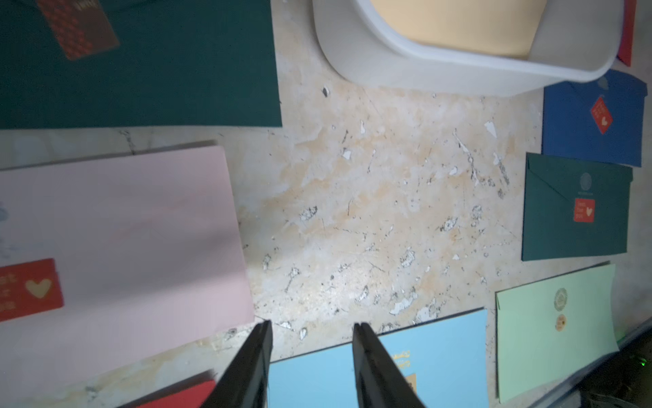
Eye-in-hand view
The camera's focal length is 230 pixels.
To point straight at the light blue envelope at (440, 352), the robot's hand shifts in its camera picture down.
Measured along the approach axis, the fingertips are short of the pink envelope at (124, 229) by 5.2 centimetres.
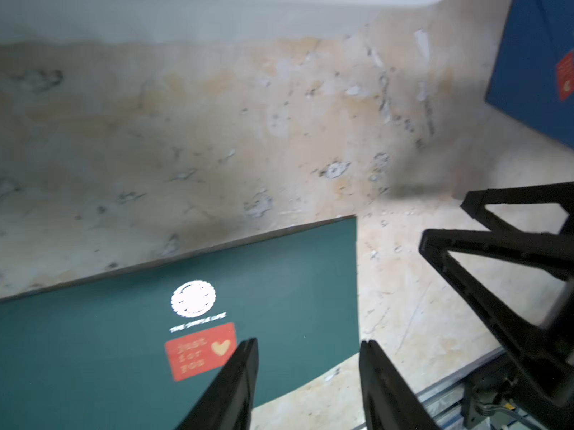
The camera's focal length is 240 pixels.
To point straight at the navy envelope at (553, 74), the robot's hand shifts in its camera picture up.
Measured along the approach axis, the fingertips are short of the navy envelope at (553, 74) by 20.9 centimetres.
